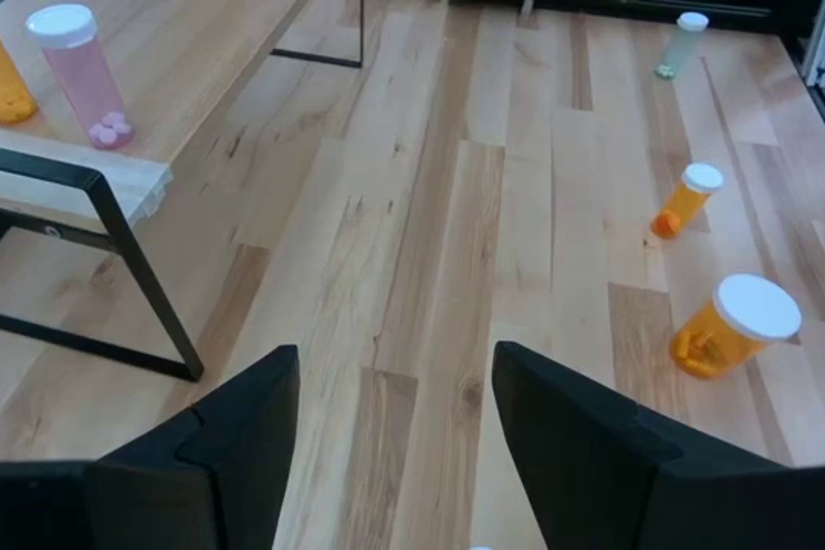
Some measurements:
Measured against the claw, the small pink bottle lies left.
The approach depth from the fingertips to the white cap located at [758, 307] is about seven inches.
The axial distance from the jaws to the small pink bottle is five inches.
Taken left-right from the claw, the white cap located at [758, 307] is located nine inches right.
